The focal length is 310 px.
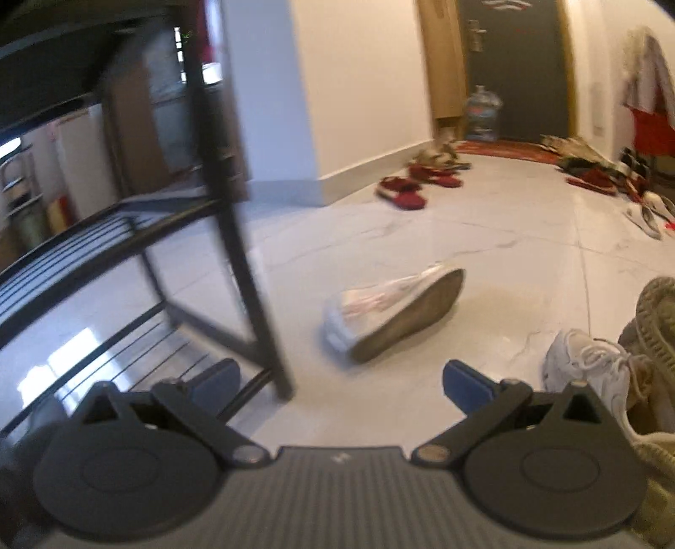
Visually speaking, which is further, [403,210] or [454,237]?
[403,210]

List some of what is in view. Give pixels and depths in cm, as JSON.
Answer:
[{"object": "pale shoe", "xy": [392, 313], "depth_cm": 39.0}, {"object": "rack", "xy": [236, 237], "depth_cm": 26.0}, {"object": "floor", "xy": [506, 237], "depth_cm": 65.6}, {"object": "white sneaker", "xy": [586, 372], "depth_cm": 24.7}]

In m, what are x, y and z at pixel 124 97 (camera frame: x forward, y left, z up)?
(1.621, 1.630, 1.442)

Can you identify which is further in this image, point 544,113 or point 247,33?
point 544,113

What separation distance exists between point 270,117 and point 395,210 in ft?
1.748

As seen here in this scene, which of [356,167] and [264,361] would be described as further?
[356,167]

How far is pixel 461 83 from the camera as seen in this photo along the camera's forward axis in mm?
1915

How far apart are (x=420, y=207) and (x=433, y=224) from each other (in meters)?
0.129

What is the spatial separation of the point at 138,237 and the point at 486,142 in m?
2.457

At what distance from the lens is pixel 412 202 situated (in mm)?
870

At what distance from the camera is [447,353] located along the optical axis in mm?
393

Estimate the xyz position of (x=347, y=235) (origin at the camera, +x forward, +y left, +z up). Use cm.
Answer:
(76.6, -2.0, 13.0)

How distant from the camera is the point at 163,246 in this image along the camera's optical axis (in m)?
0.950

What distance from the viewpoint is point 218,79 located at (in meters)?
0.951

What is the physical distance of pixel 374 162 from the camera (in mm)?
1158

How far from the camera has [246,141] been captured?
3.436 ft

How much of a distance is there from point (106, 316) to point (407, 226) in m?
0.792

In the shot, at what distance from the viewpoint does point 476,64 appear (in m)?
1.906
